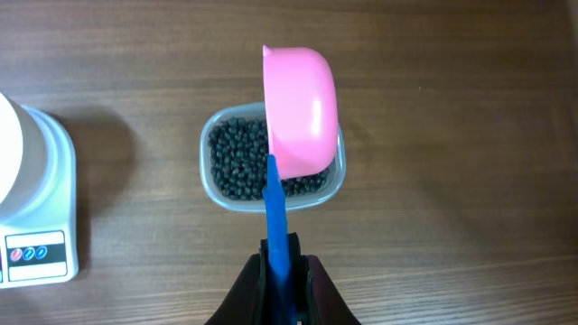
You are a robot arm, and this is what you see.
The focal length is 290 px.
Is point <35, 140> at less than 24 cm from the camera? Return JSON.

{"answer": false}

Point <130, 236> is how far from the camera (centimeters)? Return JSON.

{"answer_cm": 37.4}

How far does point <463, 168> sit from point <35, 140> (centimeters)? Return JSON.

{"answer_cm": 53.0}

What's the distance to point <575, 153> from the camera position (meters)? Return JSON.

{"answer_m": 0.426}

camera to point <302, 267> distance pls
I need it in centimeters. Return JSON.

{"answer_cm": 8.4}

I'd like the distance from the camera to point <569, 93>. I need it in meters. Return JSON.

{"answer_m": 0.439}

